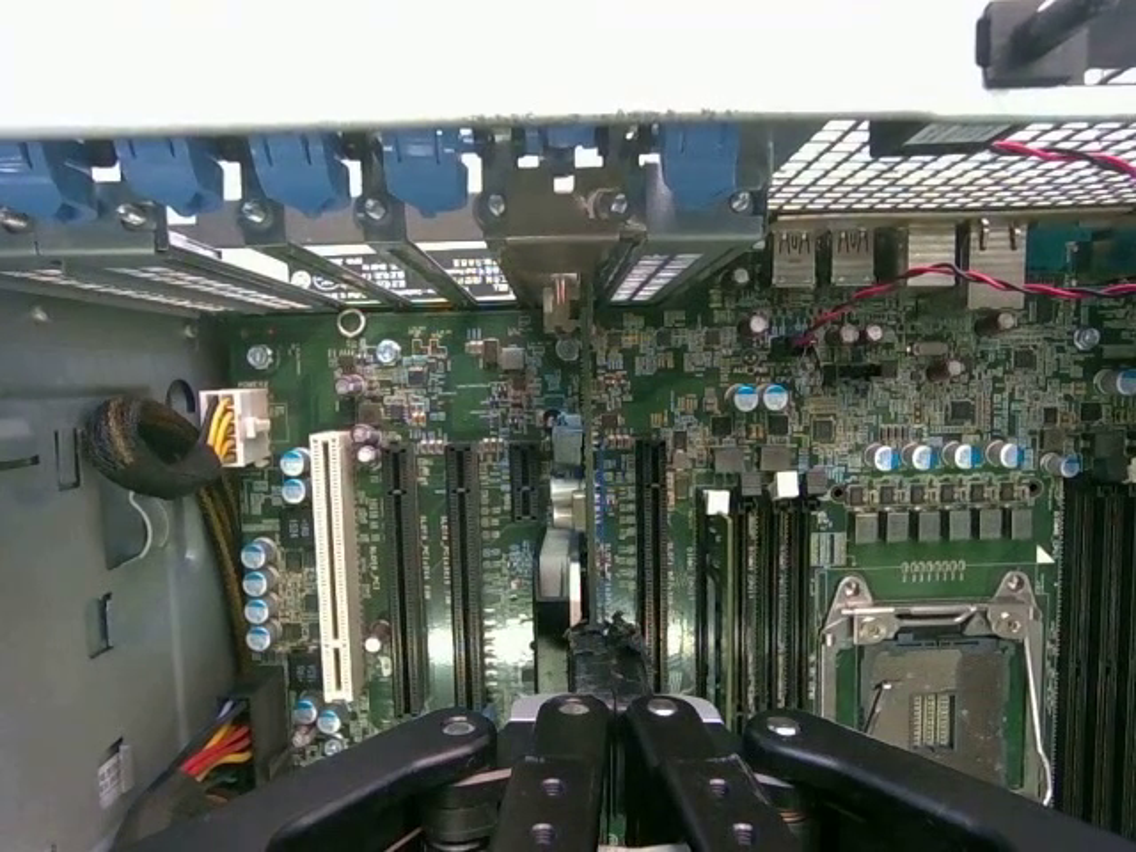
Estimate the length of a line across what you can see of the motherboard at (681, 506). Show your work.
Real size ≈ 28.3 cm
Edge pixels: (241, 483), (1091, 528)
Size in the image = √((1091 - 241)² + (528 - 483)²) = 851 px
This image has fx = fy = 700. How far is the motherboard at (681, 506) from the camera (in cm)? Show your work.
Depth = focal length × real size / size in the image = 700 × 28.3 / 851 = 23.3 cm
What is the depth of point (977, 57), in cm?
7.7
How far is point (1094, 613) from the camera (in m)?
0.234
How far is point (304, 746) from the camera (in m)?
0.230
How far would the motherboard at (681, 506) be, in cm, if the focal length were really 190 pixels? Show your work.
Depth = focal length × real size / size in the image = 190 × 28.3 / 851 = 6.3 cm
